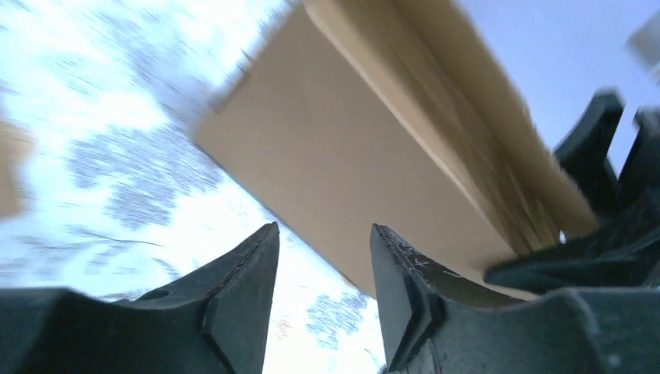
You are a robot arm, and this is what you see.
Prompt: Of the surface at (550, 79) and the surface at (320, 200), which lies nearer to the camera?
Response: The surface at (320, 200)

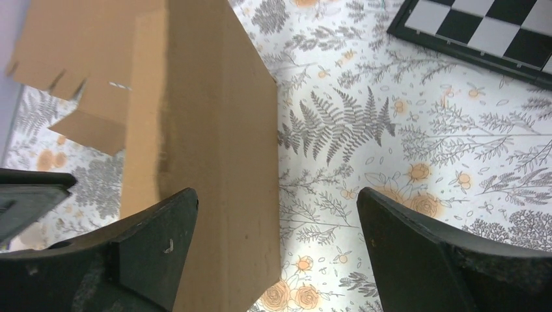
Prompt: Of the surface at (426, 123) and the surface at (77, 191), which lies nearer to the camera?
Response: The surface at (426, 123)

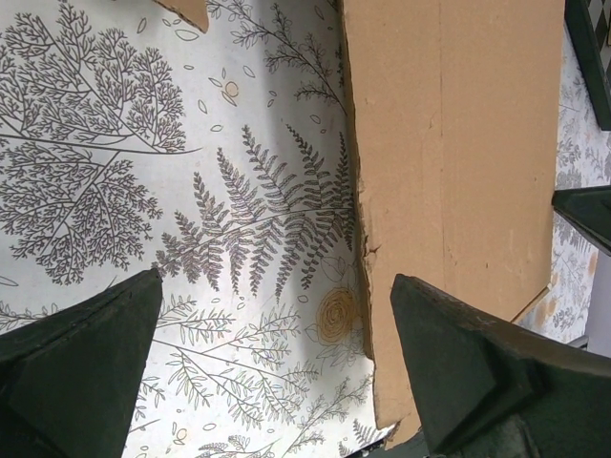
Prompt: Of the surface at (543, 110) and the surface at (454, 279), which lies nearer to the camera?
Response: The surface at (454, 279)

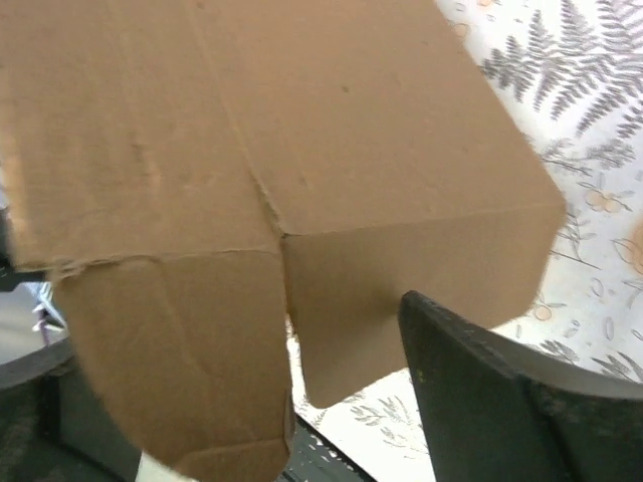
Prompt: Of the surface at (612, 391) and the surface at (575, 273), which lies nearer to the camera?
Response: The surface at (612, 391)

